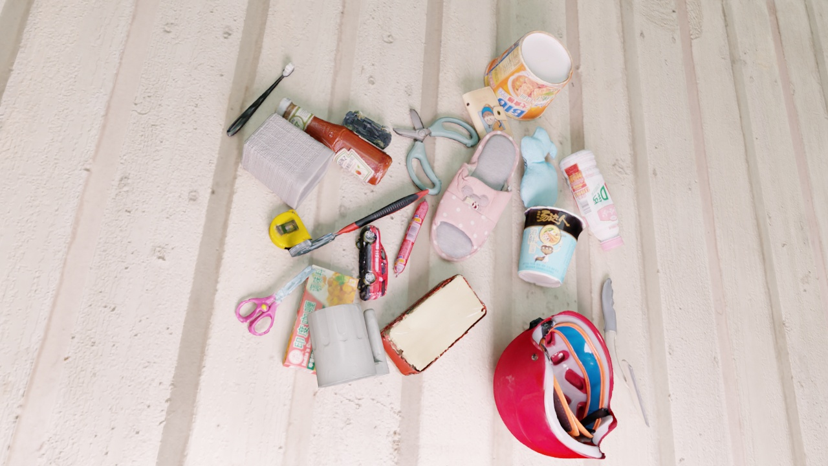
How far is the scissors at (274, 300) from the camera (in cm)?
87.7
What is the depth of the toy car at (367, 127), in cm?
102.3
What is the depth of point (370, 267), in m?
0.919
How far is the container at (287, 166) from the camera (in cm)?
92.3
